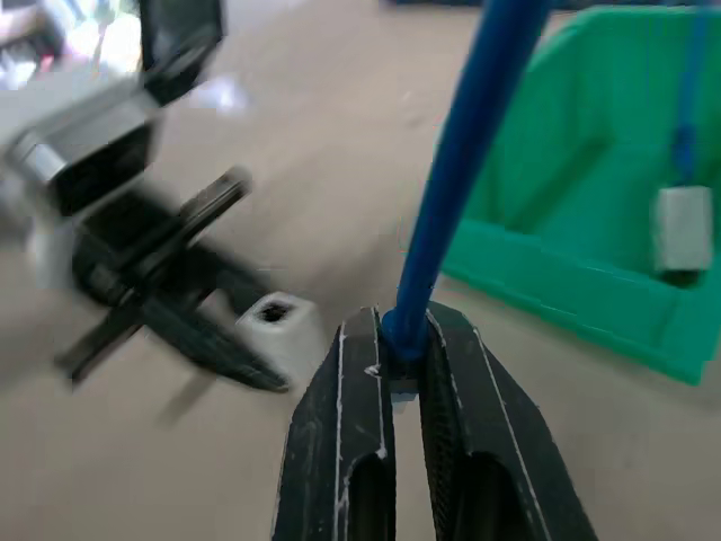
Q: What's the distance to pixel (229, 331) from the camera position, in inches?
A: 6.6 in
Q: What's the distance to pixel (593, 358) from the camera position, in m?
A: 0.175 m
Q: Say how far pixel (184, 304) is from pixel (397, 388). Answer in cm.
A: 11.8 cm
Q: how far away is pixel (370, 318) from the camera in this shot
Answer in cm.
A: 8.5 cm
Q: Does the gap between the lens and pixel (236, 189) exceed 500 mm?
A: no
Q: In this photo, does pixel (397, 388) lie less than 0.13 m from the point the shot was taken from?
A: yes
